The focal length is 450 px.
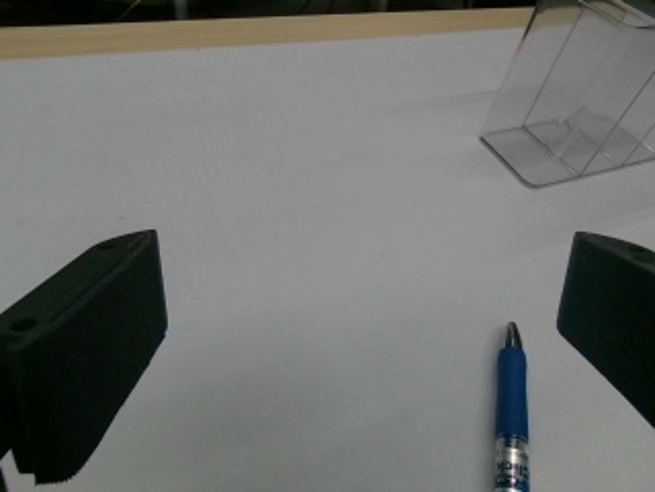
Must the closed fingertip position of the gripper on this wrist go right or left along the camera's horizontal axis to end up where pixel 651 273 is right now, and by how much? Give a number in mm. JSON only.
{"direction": "right", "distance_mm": 46}

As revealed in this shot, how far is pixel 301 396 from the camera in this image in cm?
17.6

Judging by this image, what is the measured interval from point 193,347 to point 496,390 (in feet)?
0.423

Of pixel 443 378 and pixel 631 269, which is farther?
pixel 443 378

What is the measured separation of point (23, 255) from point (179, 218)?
0.232 feet

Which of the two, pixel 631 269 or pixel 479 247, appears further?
pixel 479 247

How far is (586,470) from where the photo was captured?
0.169 m

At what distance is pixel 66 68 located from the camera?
310 mm

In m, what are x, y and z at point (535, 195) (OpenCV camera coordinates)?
(0.130, -0.031, 0.275)

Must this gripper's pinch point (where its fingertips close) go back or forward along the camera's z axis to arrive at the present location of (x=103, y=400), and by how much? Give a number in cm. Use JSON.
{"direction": "back", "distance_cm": 3.8}

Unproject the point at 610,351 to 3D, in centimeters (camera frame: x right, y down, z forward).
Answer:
(5.7, 2.1, 8.7)

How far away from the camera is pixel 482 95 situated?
351mm

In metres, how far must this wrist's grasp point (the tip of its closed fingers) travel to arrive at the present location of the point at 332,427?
0.089

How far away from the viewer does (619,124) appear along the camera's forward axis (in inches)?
10.17

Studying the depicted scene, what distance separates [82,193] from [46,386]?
0.199 m

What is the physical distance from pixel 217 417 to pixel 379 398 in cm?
6.4

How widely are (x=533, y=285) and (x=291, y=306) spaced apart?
0.125 meters

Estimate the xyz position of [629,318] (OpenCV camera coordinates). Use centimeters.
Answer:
(5.7, 1.4, 8.3)

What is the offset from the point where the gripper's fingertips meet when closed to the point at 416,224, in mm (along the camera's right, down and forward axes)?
(38, -14, 135)

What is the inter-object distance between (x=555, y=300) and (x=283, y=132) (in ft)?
0.617

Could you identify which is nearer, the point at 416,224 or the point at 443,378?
the point at 443,378

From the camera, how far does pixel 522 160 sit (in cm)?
27.9

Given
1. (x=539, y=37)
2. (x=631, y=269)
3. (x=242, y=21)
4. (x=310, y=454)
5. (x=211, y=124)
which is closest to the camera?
(x=631, y=269)

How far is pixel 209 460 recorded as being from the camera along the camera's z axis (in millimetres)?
158

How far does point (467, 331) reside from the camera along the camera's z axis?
205 millimetres

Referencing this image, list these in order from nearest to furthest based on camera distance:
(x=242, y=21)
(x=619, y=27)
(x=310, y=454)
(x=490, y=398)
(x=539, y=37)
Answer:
(x=310, y=454)
(x=490, y=398)
(x=619, y=27)
(x=539, y=37)
(x=242, y=21)

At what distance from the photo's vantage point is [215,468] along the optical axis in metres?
0.156
